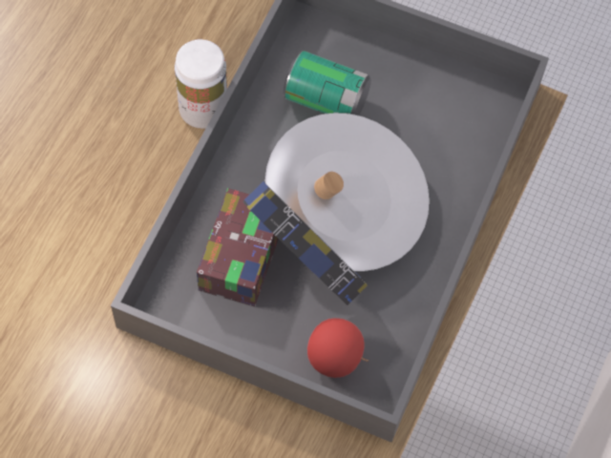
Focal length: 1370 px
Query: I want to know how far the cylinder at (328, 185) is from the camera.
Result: 6.1 ft.
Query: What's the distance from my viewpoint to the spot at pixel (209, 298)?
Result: 6.1 ft.
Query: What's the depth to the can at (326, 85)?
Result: 6.4 ft.
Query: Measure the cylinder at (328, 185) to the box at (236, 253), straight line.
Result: 0.5 ft.
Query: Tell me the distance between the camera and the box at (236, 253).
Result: 6.0 ft.
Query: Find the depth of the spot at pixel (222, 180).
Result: 6.4 ft.
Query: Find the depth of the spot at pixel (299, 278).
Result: 6.2 ft.
